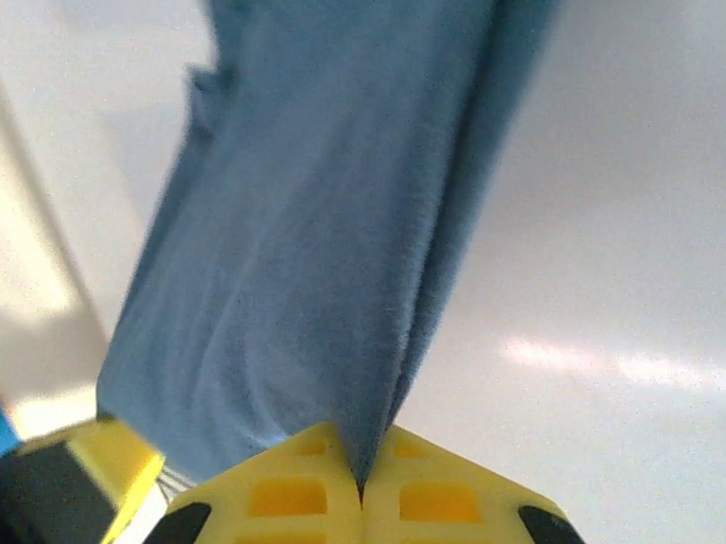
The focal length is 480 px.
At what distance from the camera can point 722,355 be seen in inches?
6.93

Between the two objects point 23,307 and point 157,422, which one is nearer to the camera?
point 157,422

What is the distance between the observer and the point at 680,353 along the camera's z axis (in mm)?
185

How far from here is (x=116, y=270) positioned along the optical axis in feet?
1.684

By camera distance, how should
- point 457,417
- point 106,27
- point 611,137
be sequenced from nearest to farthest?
1. point 611,137
2. point 457,417
3. point 106,27

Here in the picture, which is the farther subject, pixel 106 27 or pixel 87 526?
pixel 106 27

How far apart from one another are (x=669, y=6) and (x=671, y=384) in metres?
0.137

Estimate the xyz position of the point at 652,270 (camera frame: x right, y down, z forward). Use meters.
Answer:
(0.109, 0.000, 0.180)

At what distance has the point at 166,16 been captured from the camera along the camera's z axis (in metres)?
0.301

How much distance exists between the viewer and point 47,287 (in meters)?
0.620

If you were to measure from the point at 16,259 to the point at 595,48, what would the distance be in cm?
67.4

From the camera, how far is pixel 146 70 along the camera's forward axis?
1.106 ft

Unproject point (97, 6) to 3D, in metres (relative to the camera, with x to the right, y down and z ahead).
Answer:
(-0.194, -0.193, 0.346)

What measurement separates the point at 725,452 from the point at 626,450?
0.037 meters

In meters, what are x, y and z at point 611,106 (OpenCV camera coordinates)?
(0.087, -0.058, 0.169)

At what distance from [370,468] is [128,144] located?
15.59 inches

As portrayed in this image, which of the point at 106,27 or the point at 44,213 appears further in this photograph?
the point at 44,213

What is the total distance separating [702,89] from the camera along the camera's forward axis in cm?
15.2

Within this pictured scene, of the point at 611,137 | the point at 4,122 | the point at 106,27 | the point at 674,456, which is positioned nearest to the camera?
the point at 611,137

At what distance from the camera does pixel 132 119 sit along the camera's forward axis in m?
0.373

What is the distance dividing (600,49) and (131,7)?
0.301m

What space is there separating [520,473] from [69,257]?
584 mm

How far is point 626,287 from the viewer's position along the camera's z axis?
0.618 ft
